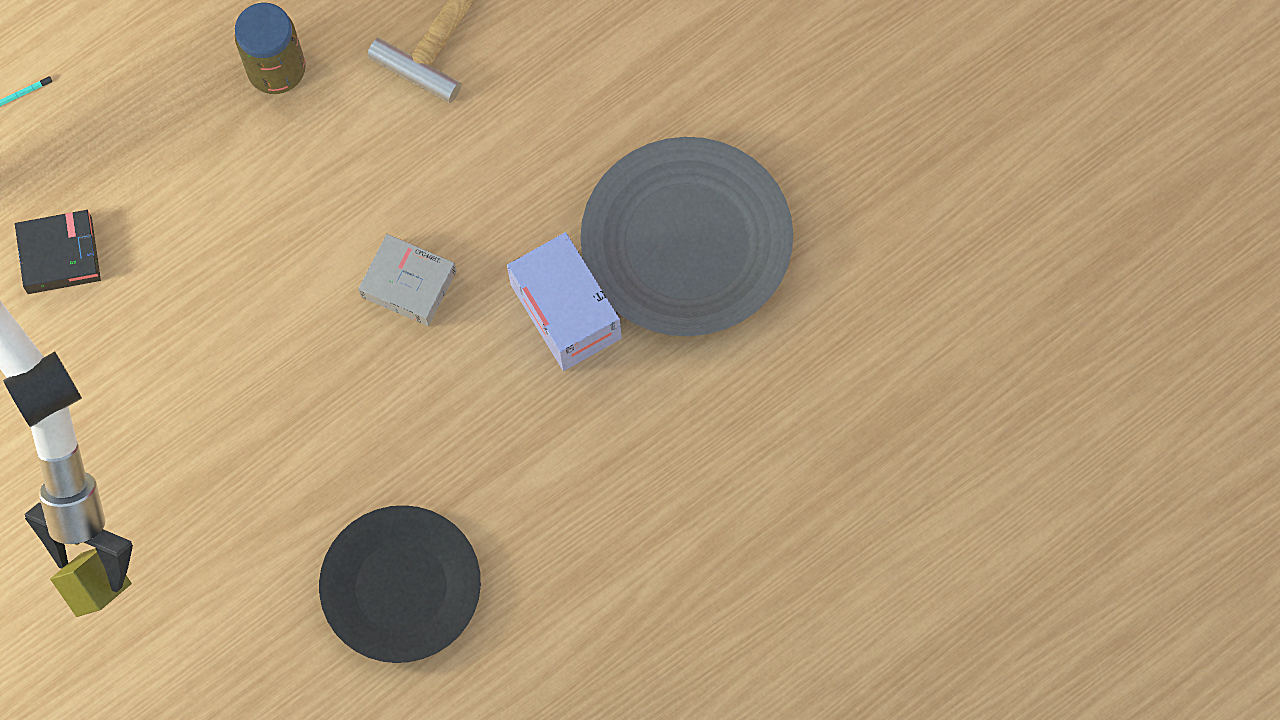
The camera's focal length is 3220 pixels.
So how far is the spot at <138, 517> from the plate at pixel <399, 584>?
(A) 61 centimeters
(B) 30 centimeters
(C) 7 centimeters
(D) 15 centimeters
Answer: (B) 30 centimeters
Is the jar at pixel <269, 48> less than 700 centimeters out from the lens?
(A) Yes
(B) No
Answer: (A) Yes
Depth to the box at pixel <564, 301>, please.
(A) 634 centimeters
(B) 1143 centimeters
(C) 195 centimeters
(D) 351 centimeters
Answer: (D) 351 centimeters
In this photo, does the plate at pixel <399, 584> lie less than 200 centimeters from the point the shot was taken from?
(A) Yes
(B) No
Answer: (B) No
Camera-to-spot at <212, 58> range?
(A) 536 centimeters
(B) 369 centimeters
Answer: (B) 369 centimeters
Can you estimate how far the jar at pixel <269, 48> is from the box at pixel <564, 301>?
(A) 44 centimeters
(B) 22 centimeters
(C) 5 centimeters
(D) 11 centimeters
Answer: (A) 44 centimeters
